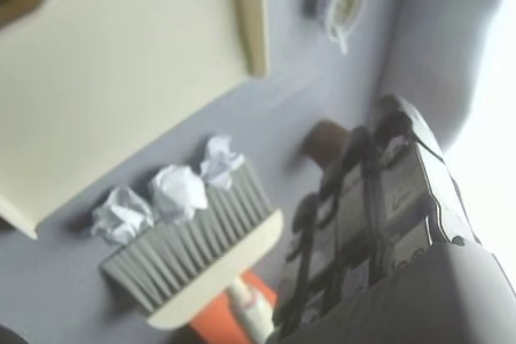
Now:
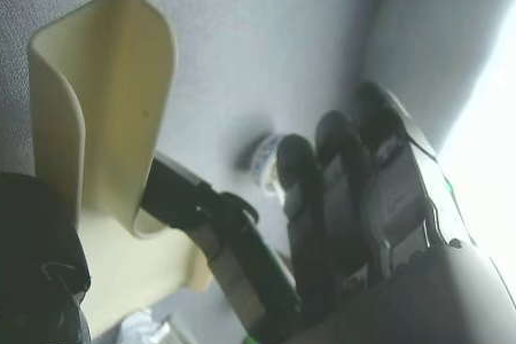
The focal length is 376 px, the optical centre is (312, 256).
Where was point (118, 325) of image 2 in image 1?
[204, 143]
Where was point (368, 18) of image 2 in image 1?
out of view
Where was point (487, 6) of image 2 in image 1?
out of view
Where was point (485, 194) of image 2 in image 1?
out of view
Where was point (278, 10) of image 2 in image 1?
out of view
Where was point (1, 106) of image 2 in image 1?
out of view
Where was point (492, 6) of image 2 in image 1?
out of view
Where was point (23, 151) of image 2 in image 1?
out of view
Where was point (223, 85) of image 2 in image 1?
out of view
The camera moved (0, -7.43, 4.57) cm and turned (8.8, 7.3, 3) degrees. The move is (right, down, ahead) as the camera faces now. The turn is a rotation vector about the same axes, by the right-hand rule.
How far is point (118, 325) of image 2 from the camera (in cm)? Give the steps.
In image 1: (204, 143)
Lens distortion: small
With the camera's turn undone = (204, 143) rotated by (-8.8, -7.3, -3) degrees = (150, 207)
Disparity in y = 207 - 325 = -118 px
Pixels from centre = 207 - 256 = -49 px
Depth = (focal length * move down - pixels from centre * move ahead) / disparity = (376 * (-7.43) - (-49) * 4.57) / (-118) = (-2793.68 - (-223.93)) / (-118) = -2569.75 / (-118) = 21.8 cm
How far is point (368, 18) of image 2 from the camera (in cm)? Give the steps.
In image 1: out of view, so can't triangulate
Depth by eye: about 27.0 cm
